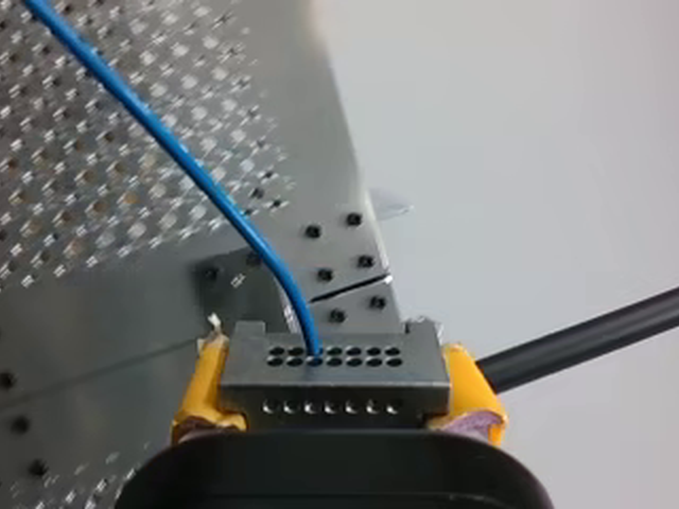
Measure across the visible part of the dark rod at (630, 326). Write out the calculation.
Real size ≈ 2.6 cm
Endpoints: (624, 308), (636, 340)
Apparent size = sqrt((636 - 624)^2 + (340 - 308)^2) = 34 px
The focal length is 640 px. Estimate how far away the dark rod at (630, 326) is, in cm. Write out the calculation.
Depth = focal length * real size / apparent size = 640 * 2.6 / 34 = 48.9 cm
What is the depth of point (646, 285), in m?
0.520
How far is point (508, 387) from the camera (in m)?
0.494
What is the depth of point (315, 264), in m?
0.432
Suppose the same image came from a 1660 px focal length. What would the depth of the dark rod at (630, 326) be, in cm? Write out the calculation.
Depth = focal length * real size / apparent size = 1660 * 2.6 / 34 = 126.9 cm
